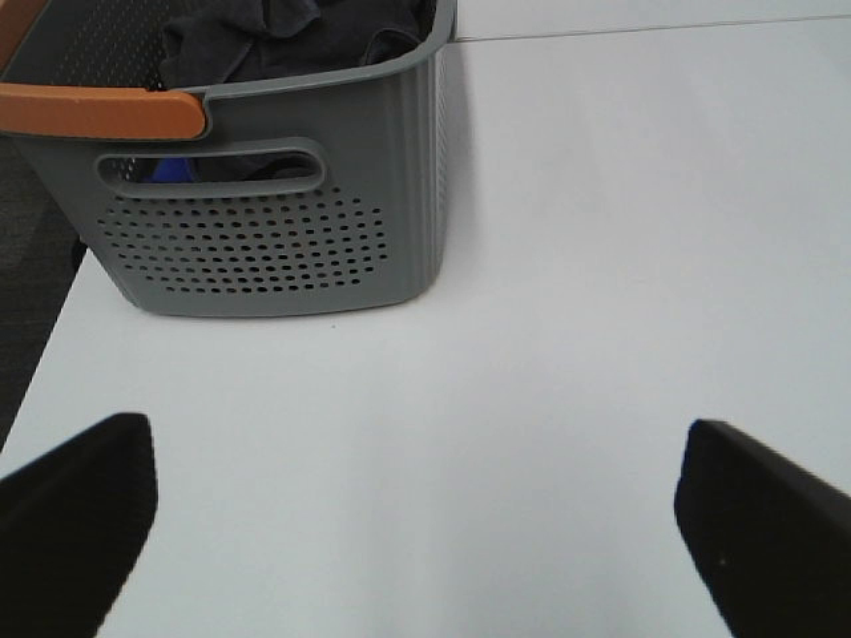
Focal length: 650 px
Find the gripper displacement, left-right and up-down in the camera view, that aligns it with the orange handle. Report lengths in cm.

Relative to where the gripper currently aims, the orange handle lies 14.7 cm left and 4.0 cm up.

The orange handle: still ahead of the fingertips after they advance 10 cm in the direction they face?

yes

